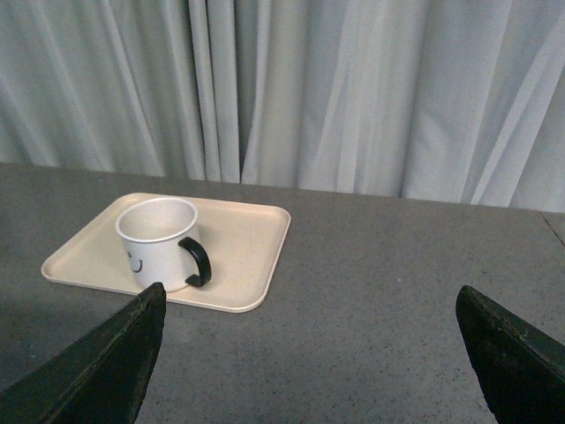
Please report the left/right offset of the mug at (157, 229) from the gripper.
Answer: left 17.1 cm
How far does the TCP still need to travel forward to reach the level of the mug at (157, 229)?
Answer: 30.8 cm
